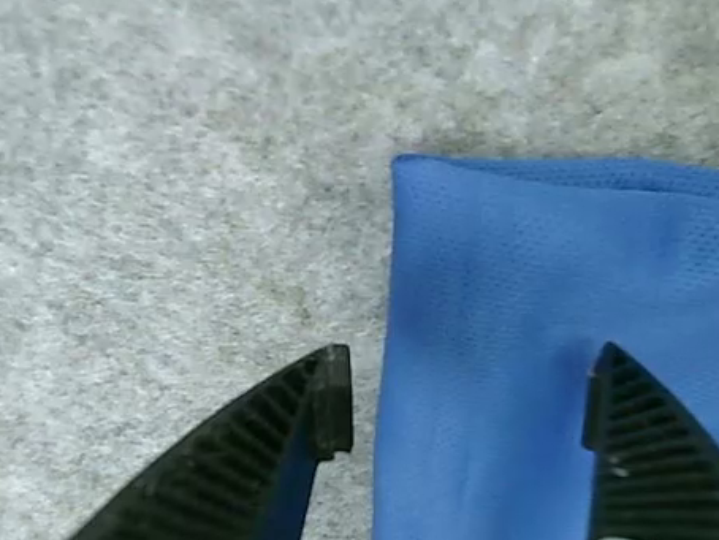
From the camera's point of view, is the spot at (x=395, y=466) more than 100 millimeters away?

Yes

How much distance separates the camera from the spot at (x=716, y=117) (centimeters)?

Approximately 13.5 centimeters.

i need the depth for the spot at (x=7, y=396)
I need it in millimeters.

The spot at (x=7, y=396) sits about 176 millimeters away.

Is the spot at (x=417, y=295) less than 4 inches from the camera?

No

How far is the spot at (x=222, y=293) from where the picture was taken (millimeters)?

I'd estimate 159 millimeters.

